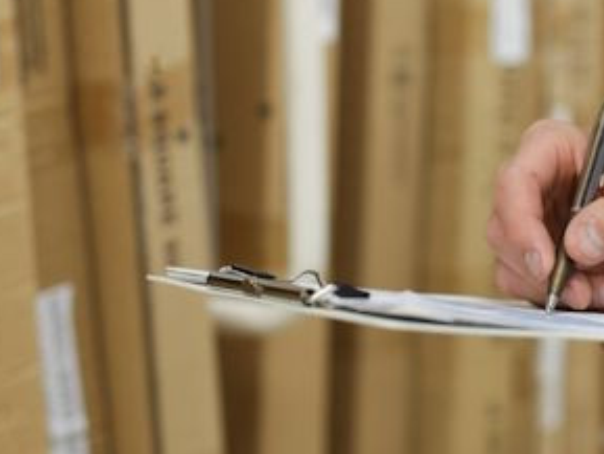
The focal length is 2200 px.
**what length is the metal clip on clipboard at (270, 285)
No need to be exact. Reply in plain English.**
11 centimetres or so.

**Could you estimate how far the metal clip on clipboard at (270, 285) is from the camera? No need to be exact. Reply in plain English.**
About 117 centimetres from the camera.

**I need the actual distance from the clipboard at (446, 312) to the metal clip on clipboard at (270, 285), not the on-screen one. No need to be exact. Reply in plain English.**
About 10 centimetres apart.

